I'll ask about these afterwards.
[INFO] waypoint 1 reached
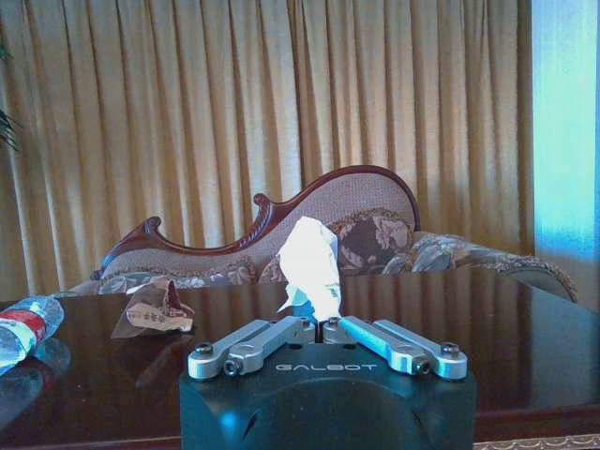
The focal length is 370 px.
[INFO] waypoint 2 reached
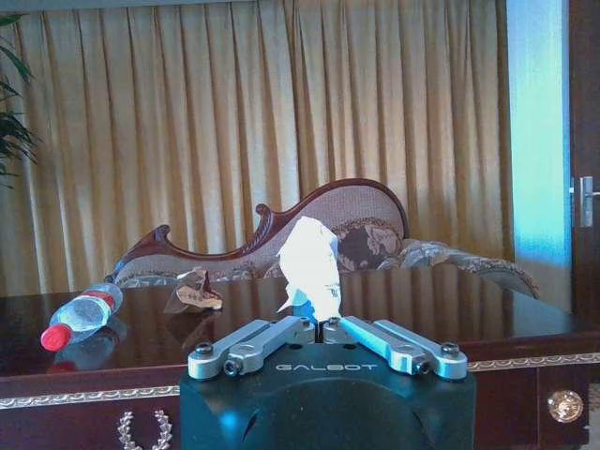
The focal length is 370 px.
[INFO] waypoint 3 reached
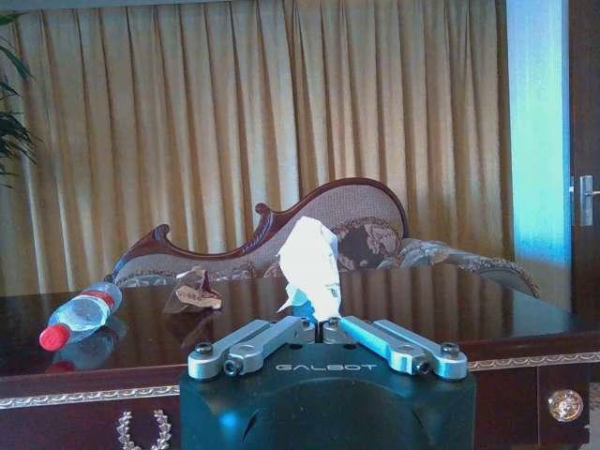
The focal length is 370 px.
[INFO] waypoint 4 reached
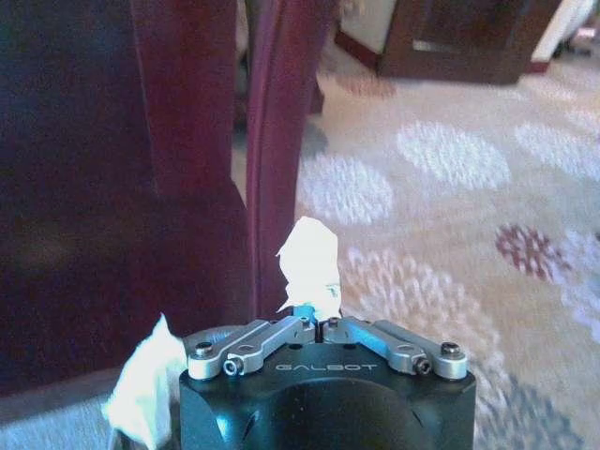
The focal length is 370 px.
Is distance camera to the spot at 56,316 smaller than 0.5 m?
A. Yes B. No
B
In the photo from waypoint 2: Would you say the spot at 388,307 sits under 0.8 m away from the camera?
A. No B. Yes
B
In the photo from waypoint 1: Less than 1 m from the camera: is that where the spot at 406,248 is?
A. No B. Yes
A
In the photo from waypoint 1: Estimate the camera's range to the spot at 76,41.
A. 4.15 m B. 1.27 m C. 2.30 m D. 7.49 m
C
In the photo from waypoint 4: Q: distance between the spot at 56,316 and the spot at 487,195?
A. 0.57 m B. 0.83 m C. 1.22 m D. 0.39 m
C
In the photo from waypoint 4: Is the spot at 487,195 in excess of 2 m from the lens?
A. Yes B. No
B
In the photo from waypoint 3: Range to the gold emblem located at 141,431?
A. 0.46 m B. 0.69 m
A
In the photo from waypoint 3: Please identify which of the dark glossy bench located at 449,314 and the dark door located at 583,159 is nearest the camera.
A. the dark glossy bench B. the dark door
A
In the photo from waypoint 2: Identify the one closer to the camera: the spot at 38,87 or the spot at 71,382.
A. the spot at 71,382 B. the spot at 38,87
A
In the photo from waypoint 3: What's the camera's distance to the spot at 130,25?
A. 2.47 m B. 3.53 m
A
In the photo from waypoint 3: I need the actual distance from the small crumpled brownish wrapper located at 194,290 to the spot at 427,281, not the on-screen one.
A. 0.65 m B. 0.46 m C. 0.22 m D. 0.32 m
B
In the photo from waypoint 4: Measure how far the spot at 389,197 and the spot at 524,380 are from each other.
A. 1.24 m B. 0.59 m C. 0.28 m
B
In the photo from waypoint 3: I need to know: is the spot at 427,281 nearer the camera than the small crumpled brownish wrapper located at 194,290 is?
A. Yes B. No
B
